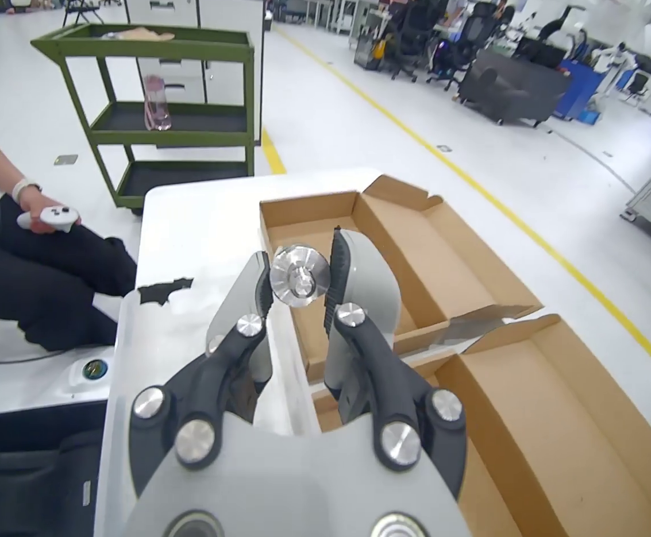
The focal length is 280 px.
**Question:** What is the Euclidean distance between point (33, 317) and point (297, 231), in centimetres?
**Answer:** 56.4

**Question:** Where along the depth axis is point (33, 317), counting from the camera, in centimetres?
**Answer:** 50.0

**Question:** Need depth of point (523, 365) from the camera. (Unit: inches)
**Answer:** 15.9

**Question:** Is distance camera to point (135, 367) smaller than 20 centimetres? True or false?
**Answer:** false

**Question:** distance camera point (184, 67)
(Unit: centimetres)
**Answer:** 147.7

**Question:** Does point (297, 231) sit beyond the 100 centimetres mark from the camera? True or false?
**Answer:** false

